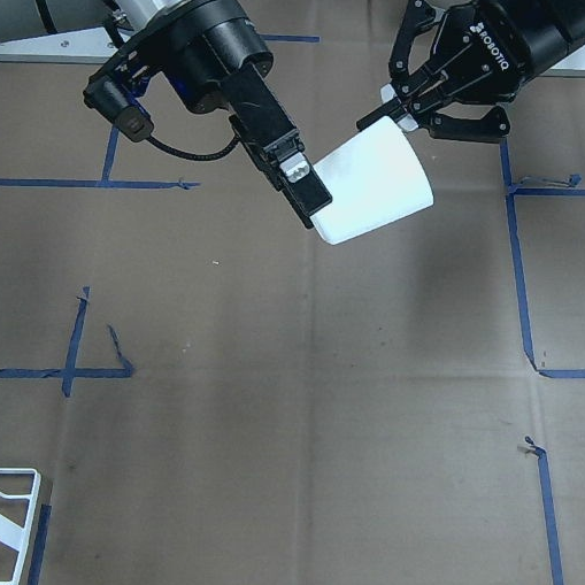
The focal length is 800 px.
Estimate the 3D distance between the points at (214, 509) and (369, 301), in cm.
27.4
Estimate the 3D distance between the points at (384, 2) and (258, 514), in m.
0.711
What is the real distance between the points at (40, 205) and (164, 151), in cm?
15.7
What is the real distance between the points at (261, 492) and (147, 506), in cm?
11.0
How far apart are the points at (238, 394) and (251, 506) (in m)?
0.116
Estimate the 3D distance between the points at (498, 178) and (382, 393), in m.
0.317
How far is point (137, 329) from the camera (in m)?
0.868
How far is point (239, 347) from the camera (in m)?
0.865
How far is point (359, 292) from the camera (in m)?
0.903
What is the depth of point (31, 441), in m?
0.803
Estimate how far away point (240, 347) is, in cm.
86.5
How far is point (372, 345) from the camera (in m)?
0.874
